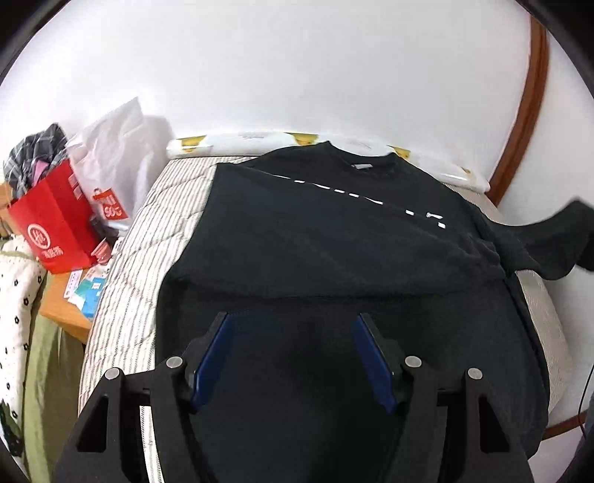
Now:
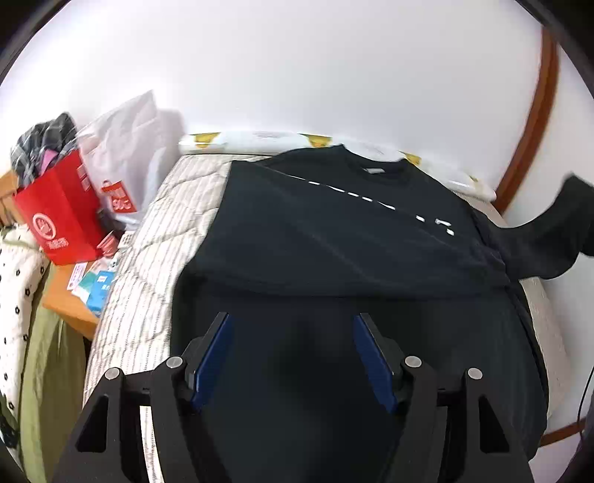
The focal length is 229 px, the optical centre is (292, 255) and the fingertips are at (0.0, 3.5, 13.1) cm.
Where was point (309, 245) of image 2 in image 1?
[293, 245]
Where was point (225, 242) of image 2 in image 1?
[210, 245]
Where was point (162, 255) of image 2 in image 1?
[149, 260]
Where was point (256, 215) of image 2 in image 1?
[239, 217]
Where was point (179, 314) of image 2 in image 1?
[164, 318]
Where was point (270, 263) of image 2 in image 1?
[254, 264]
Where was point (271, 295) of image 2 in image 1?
[254, 297]
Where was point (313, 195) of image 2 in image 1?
[299, 194]
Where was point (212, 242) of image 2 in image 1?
[196, 246]
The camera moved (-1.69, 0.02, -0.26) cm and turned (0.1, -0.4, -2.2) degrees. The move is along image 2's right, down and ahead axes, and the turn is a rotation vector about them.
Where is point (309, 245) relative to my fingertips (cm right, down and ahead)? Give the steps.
In image 1: (293, 245)
Lens distortion: small
Without the rotation = (293, 245) rotated by (-0.1, 0.4, 2.2) degrees = (295, 245)
Disparity in x = 295 - 309 = -14 px
Pixels from centre = 295 - 292 = 3 px
Depth = (focal length × move right - pixels from centre × move ahead) / disparity = (229 × (-1.69) - 3 × (-0.26)) / (-14) = (-387.01 - (-0.78)) / (-14) = -386.23 / (-14) = 27.6 cm
Right of the camera = (x - centre x) × depth / focal length = (309 - 292) × 27.6 / 229 = 2.0 cm
Down from the camera = (y - centre y) × depth / focal length = (245 - 255) × 27.6 / 229 = -1.2 cm
Offset = (right, down, depth) - fingertips = (2.0, -1.2, 27.6) - (0.0, 3.5, 13.1) = (2.0, -4.7, 14.5) cm
Would closing now pinch that exact spot? no
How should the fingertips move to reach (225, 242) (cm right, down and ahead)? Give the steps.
In image 1: (210, 245)
Lens distortion: too large to triangulate
Depth ≈ 25.6 cm
Right of the camera ≈ -7.7 cm
Down from the camera ≈ -1.5 cm
Offset = (right, down, depth) - fingertips = (-7.7, -1.5, 25.6) - (0.0, 3.5, 13.1) = (-7.7, -5.0, 12.5) cm
Would closing now pinch that exact spot? no
